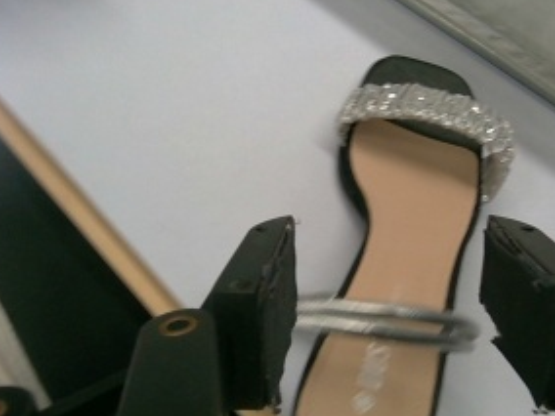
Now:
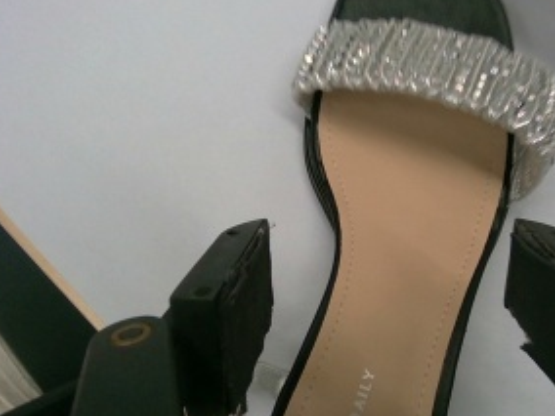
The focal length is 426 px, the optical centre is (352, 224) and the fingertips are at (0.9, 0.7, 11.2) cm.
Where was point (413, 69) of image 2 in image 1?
[424, 105]
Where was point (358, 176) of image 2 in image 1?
[379, 180]
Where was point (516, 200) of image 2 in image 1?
[486, 202]
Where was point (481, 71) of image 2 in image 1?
[464, 109]
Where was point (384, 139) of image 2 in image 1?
[395, 159]
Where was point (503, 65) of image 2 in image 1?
[476, 107]
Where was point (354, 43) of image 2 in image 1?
[383, 93]
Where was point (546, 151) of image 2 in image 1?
[504, 160]
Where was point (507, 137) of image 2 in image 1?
[477, 158]
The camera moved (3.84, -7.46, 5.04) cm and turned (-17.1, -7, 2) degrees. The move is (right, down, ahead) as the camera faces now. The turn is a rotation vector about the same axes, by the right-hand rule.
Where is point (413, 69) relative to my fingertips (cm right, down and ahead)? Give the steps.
Same point in image 1: (424, 105)
Lens distortion: small
Without the rotation = (424, 105) rotated by (17.1, 7, -2) degrees = (487, -60)
Disparity in y = -60 - 69 = -129 px
Pixels from centre = -60 - 224 = -284 px
Depth = (focal length * move down - pixels from centre * move ahead) / disparity = (426 * (-7.46) - (-284) * 5.04) / (-129) = (-3177.96 - (-1431.36)) / (-129) = -1746.6 / (-129) = 13.5 cm
Right of the camera = (x - centre x) * depth / focal length = (413 - 352) * 13.5 / 426 = 1.9 cm
Down from the camera = (y - centre y) * depth / focal length = (69 - 224) * 13.5 / 426 = -4.9 cm
From the fingertips = (right, down, depth) - fingertips = (1.9, -4.9, 13.5) - (0.9, 0.7, 11.2) = (1.0, -5.6, 2.3) cm
Between the fingers? no
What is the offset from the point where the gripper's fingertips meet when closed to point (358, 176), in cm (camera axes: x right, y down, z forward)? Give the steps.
Same point in image 1: (379, 180)
Lens distortion: small
Without the rotation = (379, 180) rotated by (17.1, 7, -2) degrees = (433, 39)
Disparity in y = 39 - 176 = -137 px
Pixels from centre = 39 - 224 = -185 px
Depth = (focal length * move down - pixels from centre * move ahead) / disparity = (426 * (-7.46) - (-185) * 5.04) / (-137) = (-3177.96 - (-932.4)) / (-137) = -2245.56 / (-137) = 16.4 cm
Right of the camera = (x - centre x) * depth / focal length = (358 - 352) * 16.4 / 426 = 0.2 cm
Down from the camera = (y - centre y) * depth / focal length = (176 - 224) * 16.4 / 426 = -1.8 cm
From the fingertips = (right, down, depth) - fingertips = (0.2, -1.8, 16.4) - (0.9, 0.7, 11.2) = (-0.7, -2.5, 5.2) cm
Between the fingers? no
